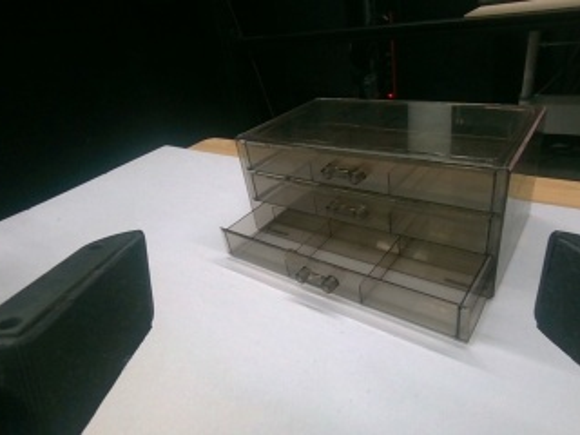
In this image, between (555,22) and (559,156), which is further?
(559,156)

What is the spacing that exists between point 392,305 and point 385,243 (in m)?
0.057

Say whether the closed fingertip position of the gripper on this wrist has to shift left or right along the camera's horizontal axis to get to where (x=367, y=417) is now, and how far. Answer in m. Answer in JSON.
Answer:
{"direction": "right", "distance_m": 0.032}

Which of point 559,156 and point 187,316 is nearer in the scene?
point 187,316

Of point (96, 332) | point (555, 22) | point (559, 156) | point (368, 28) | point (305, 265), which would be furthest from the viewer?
point (559, 156)

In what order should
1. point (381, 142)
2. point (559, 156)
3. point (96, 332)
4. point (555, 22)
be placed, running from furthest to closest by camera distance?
point (559, 156)
point (555, 22)
point (381, 142)
point (96, 332)

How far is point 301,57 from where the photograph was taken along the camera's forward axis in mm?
1759

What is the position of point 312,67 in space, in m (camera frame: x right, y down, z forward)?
(0.106, -0.694, 1.825)

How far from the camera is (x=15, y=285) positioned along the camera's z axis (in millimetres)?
406

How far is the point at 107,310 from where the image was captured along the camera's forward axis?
0.239 ft

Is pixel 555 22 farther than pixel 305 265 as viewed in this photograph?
Yes

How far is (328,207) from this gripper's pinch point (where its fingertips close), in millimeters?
224

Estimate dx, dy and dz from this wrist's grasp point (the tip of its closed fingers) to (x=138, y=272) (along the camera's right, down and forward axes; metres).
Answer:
(-0.043, 0.005, -0.029)

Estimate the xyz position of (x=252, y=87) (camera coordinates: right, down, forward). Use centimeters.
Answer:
(-14.0, -49.2, 149.9)

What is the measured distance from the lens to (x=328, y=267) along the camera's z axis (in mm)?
295

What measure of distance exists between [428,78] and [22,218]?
6.098 feet

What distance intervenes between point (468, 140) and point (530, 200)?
0.263 ft

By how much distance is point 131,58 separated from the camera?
3.308 feet

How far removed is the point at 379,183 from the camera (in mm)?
289

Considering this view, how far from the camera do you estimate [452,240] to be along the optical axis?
278mm

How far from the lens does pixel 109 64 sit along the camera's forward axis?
3.140 feet

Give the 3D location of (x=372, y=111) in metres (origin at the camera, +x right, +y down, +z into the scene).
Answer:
(0.081, -0.105, 0.387)

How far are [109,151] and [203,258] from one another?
71.4 cm

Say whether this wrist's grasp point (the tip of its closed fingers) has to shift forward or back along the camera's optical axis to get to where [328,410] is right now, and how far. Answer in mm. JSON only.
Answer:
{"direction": "forward", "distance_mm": 117}

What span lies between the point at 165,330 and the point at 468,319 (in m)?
0.220

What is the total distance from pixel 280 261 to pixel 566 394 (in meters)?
0.211

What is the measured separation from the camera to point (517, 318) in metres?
0.263
